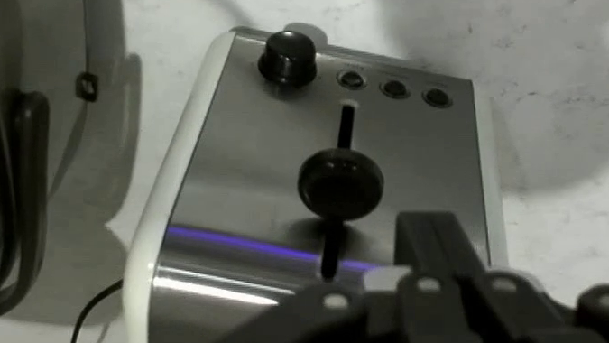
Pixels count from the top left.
depth from camera for the lever at (340,184)
[mm] 243
Guess how far point (330,71) is from the lens. [mm] 338
Tell me the distance between the camera and point (507,137). [mm] 410
Looking at this photo, what's the depth of point (220,143) in mm? 290
